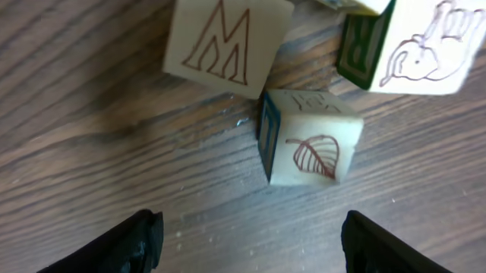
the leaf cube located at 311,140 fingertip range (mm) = 42
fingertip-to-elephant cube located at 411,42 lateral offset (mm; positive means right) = 51
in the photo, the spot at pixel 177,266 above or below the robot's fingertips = below
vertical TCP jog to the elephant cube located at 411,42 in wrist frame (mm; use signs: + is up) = 66
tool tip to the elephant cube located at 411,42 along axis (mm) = 7
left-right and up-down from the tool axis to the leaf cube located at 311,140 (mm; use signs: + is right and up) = [25, 33]
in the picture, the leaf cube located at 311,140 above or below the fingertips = above
